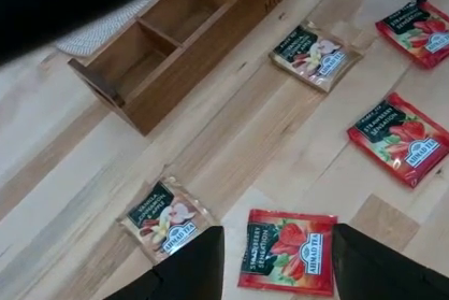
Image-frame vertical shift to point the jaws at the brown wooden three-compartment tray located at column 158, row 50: Up.
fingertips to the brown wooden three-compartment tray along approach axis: 30.7 cm.
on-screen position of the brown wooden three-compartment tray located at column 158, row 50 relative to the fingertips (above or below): Above.
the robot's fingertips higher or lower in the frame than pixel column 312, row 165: Lower.
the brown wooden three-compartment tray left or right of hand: Left.
